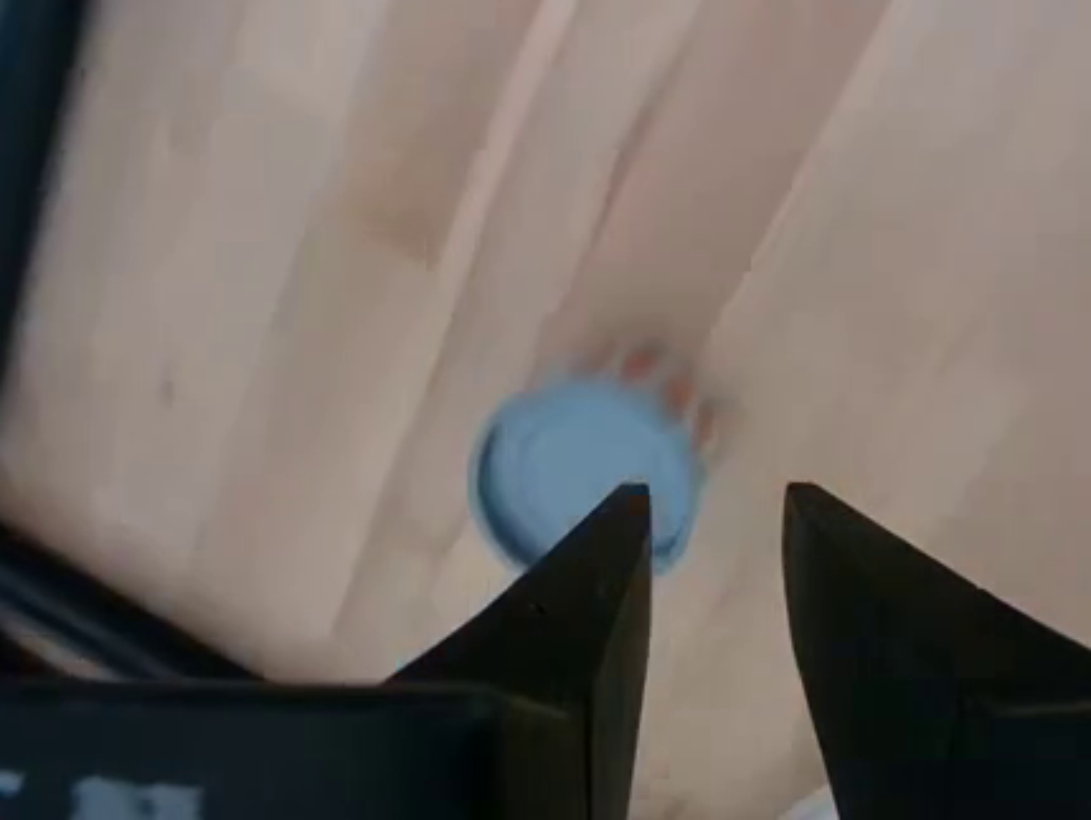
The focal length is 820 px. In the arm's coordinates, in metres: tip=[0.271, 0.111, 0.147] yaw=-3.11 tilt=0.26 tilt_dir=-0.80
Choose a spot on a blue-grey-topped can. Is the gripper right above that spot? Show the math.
Blue-grey-topped can: at (587, 470)
Going straight down, the gripper lands at: (759, 357)
Offset right in the image ≈ -0.044 m
Offset up in the image ≈ -0.026 m
Image right, in the arm's axes = (cos(yaw), sin(yaw)) = (cos(-3.11), sin(-3.11)) = (-1.000, -0.032)
Image up, in the arm's axes = (-sin(yaw), cos(yaw)) = (0.032, -1.000)
Move = offset right × image right + offset up × image up = -0.044 × (-1.000, -0.032) + (-0.026) × (0.032, -1.000) = (0.043, 0.027) m
Goal = tip + move = (0.271, 0.111) + (0.043, 0.027) = (0.314, 0.138) m
Distance to move = √(0.043² + 0.027²) = 0.051 m
Lined up (within 0.02 m)? 0.051 ≥ 0.02, so no
